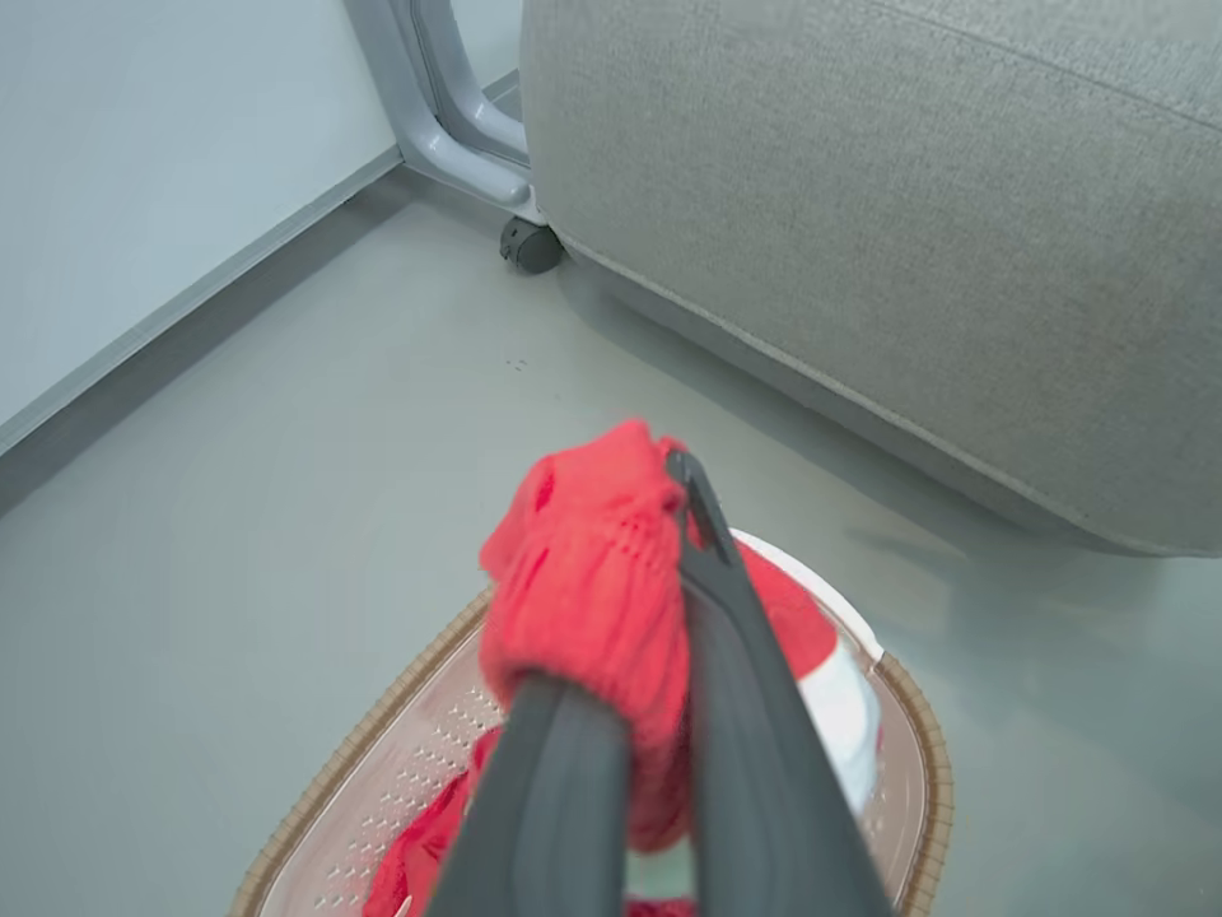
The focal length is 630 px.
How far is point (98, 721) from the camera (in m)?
0.423
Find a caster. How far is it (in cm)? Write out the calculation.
Location: (530, 246)
Opposite edges: (502, 232), (559, 260)
Size in pixels = sqrt((559 - 502)**2 + (260 - 232)**2) = 64 px
True size ~ 6.3 cm
Distance = focal length * true size / size in pixels = 630 * 6.3 / 64 = 62.0 cm
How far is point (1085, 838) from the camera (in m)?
0.384
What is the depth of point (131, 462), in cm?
53.5
